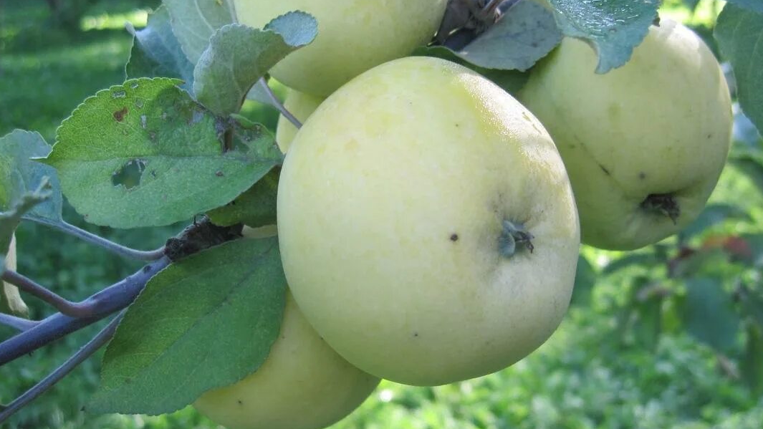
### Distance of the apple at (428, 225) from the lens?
0.312 metres.

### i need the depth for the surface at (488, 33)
0.366 metres.

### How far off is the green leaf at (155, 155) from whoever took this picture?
0.340 metres.

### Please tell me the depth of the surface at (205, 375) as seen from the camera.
0.348 metres.

